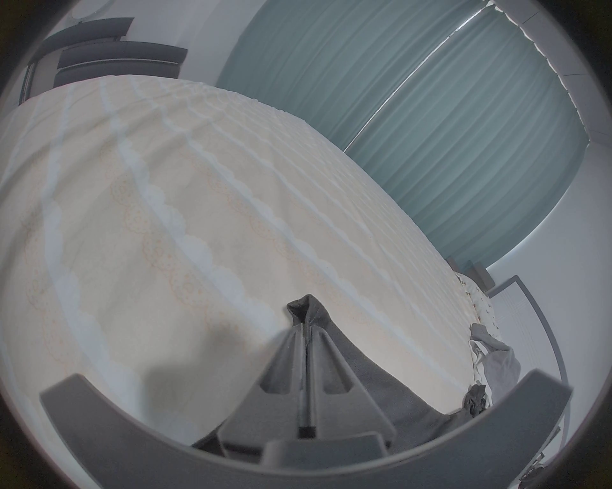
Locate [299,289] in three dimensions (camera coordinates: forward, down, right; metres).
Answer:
(0.124, 0.034, -0.004)

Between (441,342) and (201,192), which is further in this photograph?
(441,342)

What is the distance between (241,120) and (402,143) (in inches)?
48.49

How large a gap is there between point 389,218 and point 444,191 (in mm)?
1047

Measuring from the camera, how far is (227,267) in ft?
0.329

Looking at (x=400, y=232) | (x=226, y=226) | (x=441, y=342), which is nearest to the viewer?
(x=226, y=226)

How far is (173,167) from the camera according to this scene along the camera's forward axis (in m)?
0.116

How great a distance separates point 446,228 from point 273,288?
1.621 meters

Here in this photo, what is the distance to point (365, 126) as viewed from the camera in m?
1.055

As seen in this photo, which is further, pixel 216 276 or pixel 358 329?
pixel 358 329

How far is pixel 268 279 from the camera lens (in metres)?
0.113

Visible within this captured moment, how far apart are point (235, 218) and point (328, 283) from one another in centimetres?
9.7

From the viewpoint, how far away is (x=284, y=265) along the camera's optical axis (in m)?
0.129

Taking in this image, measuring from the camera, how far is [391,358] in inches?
5.13

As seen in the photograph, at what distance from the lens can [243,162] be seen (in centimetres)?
18.6

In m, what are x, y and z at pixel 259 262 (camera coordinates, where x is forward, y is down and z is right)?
(0.118, 0.012, -0.033)

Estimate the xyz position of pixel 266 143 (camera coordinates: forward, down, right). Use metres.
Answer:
(0.271, -0.187, -0.070)

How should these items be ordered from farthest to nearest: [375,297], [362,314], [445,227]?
1. [445,227]
2. [375,297]
3. [362,314]

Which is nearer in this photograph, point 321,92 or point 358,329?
point 358,329

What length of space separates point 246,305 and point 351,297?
0.099m

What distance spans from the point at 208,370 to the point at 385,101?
154.4 centimetres

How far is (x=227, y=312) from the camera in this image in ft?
0.276

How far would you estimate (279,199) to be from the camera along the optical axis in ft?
0.594
